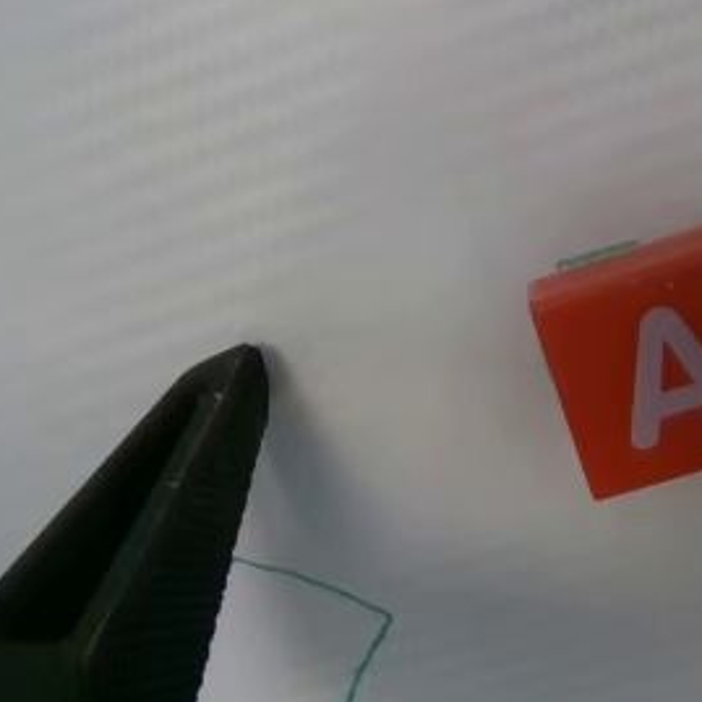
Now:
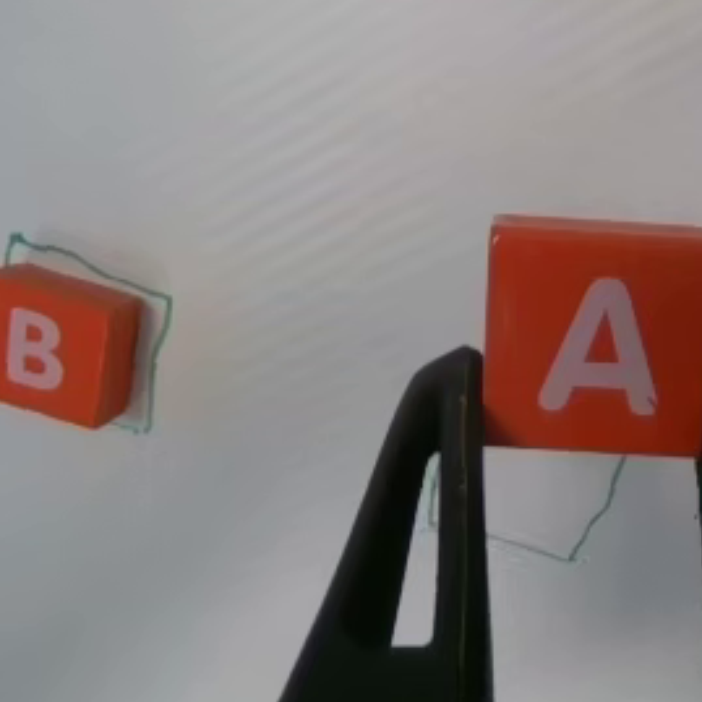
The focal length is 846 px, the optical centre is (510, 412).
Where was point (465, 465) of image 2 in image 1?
on the gripper
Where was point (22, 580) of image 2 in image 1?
out of view
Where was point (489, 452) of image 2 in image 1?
hidden
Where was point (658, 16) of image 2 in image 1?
[452, 67]
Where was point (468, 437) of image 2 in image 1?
on the gripper
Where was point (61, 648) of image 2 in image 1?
out of view
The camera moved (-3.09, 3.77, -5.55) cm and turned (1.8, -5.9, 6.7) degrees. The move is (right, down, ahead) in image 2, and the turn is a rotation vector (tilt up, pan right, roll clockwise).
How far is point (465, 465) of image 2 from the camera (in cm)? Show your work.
In image 1: it moves with the camera, so can't triangulate
Estimated depth ≈ 10.1 cm
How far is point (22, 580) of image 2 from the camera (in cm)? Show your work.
In image 1: out of view, so can't triangulate
Estimated depth ≈ 22.3 cm
